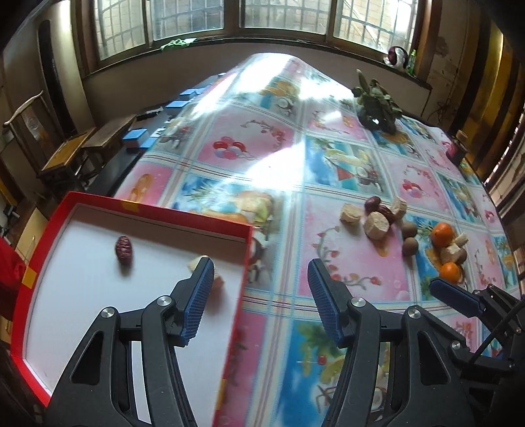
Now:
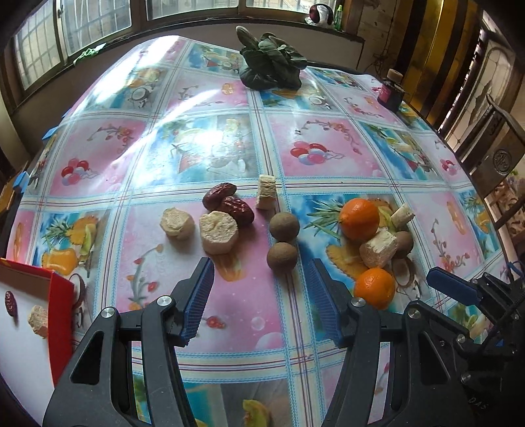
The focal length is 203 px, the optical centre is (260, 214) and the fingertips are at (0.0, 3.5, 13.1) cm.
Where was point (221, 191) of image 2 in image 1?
[376, 201]
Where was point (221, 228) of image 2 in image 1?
[382, 222]
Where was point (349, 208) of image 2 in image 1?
[439, 226]
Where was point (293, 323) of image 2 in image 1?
[413, 287]
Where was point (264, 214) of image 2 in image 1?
[395, 221]
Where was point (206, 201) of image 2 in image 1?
[367, 205]
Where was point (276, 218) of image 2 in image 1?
[406, 224]
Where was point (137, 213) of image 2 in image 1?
[313, 200]
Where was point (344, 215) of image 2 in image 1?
[437, 230]
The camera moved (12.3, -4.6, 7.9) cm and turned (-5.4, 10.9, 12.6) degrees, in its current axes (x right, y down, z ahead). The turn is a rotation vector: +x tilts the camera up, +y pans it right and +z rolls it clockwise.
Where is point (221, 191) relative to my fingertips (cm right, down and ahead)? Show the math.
In image 1: (376, 201)
Lens distortion: too large to triangulate
Depth by eye: about 16.0 cm
Right of the camera = (x - centre x) * depth / focal length = (221 - 260) * 16.0 / 203 = -3.1 cm
Down from the camera = (y - centre y) * depth / focal length = (191 - 214) * 16.0 / 203 = -1.8 cm
Offset = (right, down, depth) - fingertips = (-3.1, -1.8, 16.0) - (0.0, 3.5, 13.1) = (-3.1, -5.3, 2.9) cm
Between the fingers? no
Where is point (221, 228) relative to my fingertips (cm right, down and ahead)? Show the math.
In image 1: (382, 222)
Lens distortion: too large to triangulate
Depth by eye: about 14.2 cm
Right of the camera = (x - centre x) * depth / focal length = (221 - 260) * 14.2 / 203 = -2.7 cm
Down from the camera = (y - centre y) * depth / focal length = (228 - 214) * 14.2 / 203 = 1.0 cm
Offset = (right, down, depth) - fingertips = (-2.7, 1.0, 14.2) - (0.0, 3.5, 13.1) = (-2.7, -2.5, 1.1) cm
Between the fingers? no
